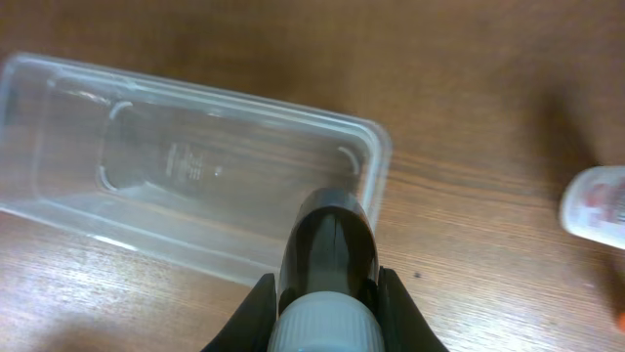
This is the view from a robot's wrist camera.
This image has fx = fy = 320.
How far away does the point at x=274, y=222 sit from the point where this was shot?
The camera is separated from the point at x=274, y=222 by 33.0 centimetres.
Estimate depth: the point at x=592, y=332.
The point at x=592, y=332 lies at roughly 28.4 centimetres from the camera.
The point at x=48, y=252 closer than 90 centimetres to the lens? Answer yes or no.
yes
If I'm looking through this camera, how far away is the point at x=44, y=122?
From the lens, the point at x=44, y=122 is about 37.6 centimetres away.
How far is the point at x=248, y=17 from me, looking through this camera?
Measured from the camera, the point at x=248, y=17 is 33.4 centimetres away.
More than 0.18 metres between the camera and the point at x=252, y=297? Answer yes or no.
no
